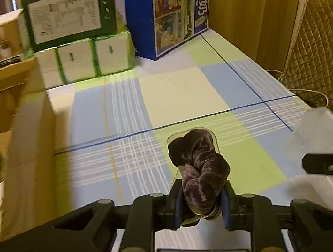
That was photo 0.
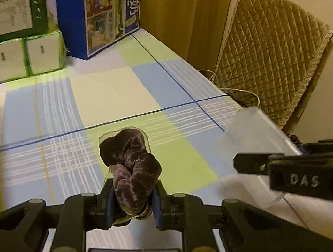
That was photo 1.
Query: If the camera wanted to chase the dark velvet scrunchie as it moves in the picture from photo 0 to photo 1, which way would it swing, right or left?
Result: left
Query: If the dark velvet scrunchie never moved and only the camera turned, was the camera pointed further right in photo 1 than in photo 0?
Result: yes
